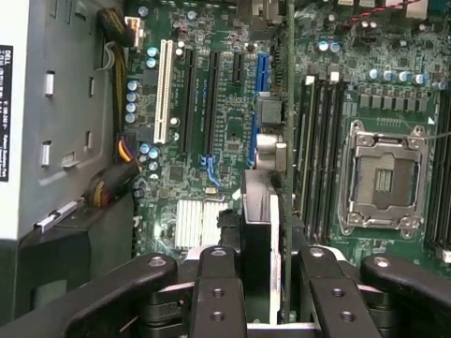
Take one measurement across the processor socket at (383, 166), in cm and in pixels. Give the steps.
Real span ≈ 8.3 cm
Edge pixels: (379, 227), (386, 134)
Span in the image = sqrt((386 - 379)^2 + (227 - 134)^2) = 93 px
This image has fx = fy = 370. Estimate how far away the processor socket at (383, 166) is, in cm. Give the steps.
Distance = focal length * real span / span in the image = 370 * 8.3 / 93 = 33.0 cm
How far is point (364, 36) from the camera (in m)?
0.32
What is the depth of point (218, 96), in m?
0.32
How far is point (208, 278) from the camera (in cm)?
9.2
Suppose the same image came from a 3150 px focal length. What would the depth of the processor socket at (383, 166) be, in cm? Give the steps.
Distance = focal length * real span / span in the image = 3150 * 8.3 / 93 = 281.1 cm
